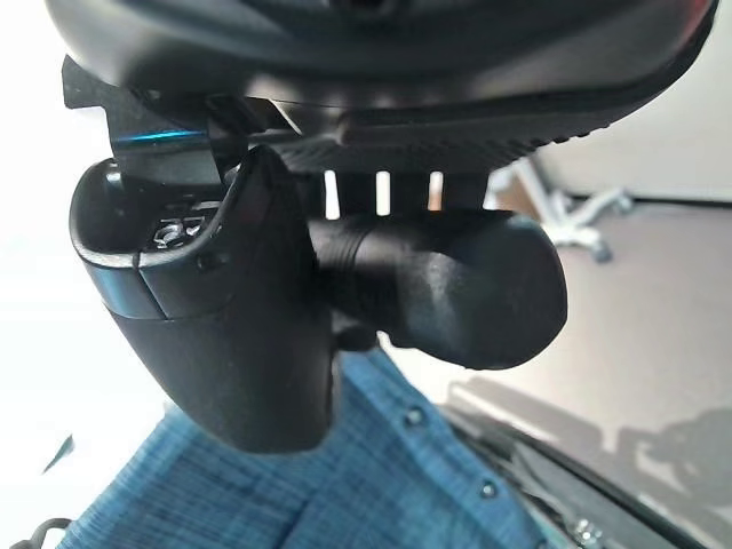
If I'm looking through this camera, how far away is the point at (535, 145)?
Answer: 0.069 meters.
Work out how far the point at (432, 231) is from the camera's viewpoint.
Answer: 0.081 meters.
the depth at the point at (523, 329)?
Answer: 0.081 meters.
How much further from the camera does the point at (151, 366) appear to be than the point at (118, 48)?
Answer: 0.025 meters.
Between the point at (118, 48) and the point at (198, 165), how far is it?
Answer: 0.018 meters.
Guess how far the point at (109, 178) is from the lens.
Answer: 0.064 meters.
